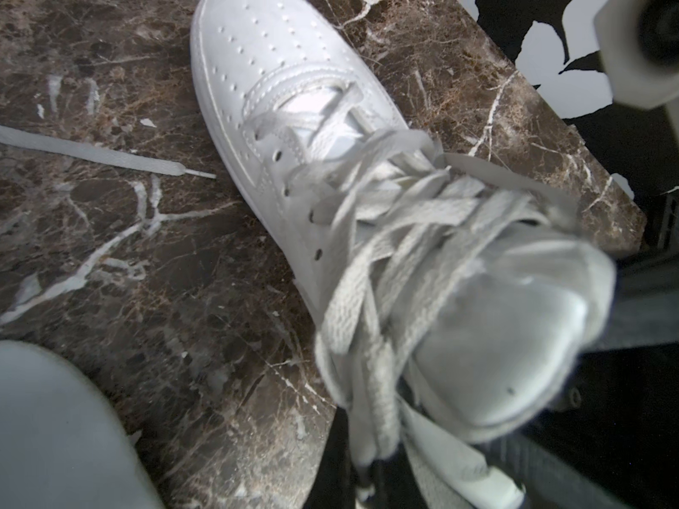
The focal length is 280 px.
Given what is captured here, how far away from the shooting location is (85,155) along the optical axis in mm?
168

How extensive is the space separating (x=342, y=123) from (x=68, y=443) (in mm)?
170

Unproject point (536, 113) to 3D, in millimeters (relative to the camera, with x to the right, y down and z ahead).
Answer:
(228, -152, 312)

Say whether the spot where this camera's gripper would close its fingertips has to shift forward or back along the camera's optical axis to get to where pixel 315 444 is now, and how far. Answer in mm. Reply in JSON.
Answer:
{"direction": "forward", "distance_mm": 68}

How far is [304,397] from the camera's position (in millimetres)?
169

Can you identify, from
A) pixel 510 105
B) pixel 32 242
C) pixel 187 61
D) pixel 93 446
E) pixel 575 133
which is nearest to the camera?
pixel 93 446

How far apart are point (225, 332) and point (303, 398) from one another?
0.06 meters

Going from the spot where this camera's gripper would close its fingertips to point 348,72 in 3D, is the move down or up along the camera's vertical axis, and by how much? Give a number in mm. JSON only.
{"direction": "up", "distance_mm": 121}

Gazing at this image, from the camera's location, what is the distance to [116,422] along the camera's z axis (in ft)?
0.44

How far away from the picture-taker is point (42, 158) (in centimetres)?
16.3

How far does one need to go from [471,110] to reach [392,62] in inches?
3.60

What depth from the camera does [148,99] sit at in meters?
0.19

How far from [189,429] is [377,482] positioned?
0.12 m

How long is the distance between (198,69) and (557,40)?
17.11 inches

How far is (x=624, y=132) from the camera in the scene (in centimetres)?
35.3

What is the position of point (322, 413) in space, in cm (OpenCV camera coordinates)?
(-0.9, 8.6, 16.9)

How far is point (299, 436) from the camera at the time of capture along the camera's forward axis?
0.16 metres

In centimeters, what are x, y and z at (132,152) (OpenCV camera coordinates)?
(-12.2, -5.7, 17.7)

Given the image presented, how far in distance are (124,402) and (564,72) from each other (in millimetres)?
544

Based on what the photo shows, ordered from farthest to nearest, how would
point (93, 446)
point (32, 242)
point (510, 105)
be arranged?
point (510, 105) > point (32, 242) > point (93, 446)

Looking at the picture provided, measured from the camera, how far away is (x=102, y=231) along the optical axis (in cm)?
16.2

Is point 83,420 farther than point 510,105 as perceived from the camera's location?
No

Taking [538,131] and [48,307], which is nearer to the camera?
[48,307]

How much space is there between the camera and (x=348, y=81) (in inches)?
4.68

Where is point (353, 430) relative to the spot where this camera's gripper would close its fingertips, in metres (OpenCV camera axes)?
(-0.003, -0.007, -0.024)

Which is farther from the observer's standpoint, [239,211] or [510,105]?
[510,105]

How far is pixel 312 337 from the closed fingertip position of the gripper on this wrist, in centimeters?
8.5
